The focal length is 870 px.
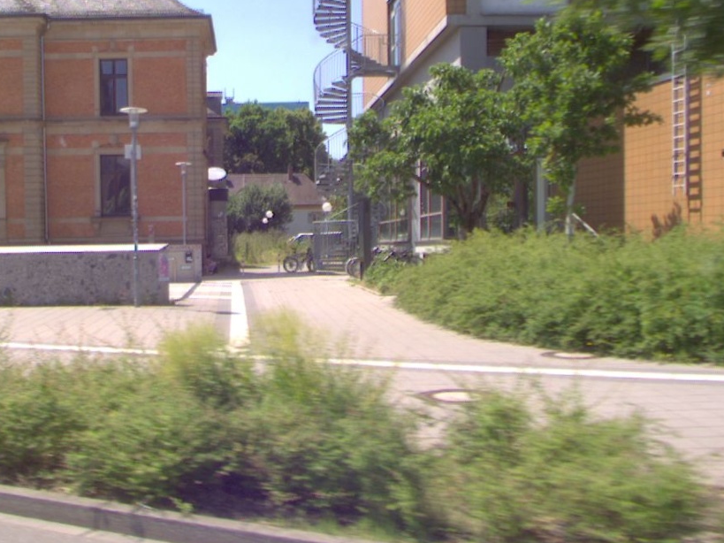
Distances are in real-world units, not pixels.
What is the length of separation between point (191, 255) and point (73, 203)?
366 inches

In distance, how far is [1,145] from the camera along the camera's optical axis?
116 feet

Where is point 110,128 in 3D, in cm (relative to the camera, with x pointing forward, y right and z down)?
(3676, -1099, -602)

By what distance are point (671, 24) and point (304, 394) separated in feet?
9.26

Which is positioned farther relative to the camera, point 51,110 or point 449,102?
point 51,110

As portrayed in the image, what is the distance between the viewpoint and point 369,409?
232 inches

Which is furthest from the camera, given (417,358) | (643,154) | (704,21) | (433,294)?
(643,154)

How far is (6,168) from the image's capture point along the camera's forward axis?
116 ft

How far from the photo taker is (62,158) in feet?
120

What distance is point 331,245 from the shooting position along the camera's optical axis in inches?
1440

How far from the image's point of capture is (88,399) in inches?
224

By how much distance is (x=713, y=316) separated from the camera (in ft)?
33.0

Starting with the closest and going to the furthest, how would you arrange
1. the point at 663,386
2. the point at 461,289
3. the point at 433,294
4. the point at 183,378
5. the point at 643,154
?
the point at 183,378 < the point at 663,386 < the point at 461,289 < the point at 433,294 < the point at 643,154

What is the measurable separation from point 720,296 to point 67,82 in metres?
32.3

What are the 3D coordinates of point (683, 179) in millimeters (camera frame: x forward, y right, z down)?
(22349, 7623, -2125)

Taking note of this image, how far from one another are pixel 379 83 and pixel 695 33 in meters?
35.1

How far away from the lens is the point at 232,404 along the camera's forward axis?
5.54m

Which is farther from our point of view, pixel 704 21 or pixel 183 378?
pixel 183 378

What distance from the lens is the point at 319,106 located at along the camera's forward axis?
35.0 metres

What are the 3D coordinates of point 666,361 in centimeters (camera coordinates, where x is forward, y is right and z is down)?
(1016, 327, 95)

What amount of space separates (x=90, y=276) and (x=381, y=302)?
6.68 meters

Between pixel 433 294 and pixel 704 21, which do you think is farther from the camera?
pixel 433 294

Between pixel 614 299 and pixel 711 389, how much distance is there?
2.58m
